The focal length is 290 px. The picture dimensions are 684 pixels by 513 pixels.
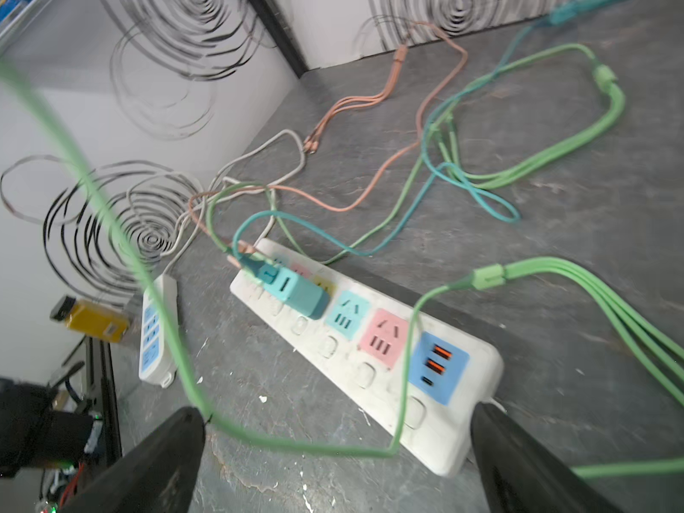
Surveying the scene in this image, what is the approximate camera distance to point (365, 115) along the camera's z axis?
0.452 m

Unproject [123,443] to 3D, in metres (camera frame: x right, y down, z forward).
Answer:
(-0.291, 0.233, 0.377)

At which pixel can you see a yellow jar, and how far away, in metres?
(89, 319), 0.492 metres

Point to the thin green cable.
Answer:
[289, 446]

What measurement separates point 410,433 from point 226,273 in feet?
1.166

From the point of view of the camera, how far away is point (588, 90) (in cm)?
26.6

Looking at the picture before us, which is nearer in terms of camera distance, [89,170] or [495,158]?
[495,158]

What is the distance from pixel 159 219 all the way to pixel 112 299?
19.8 cm

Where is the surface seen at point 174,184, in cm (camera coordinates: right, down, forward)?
(-38.8, -15.7, 65.4)

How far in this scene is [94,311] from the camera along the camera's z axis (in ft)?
1.627

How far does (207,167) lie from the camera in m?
0.687

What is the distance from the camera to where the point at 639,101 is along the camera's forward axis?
23.6cm

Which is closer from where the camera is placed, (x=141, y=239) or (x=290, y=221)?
(x=290, y=221)

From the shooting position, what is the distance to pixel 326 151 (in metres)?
0.464

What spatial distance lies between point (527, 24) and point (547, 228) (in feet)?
0.939

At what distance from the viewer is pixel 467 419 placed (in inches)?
6.73

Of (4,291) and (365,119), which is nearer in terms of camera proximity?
(365,119)

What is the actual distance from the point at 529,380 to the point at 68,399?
0.667 meters

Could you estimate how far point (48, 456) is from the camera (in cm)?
34.7
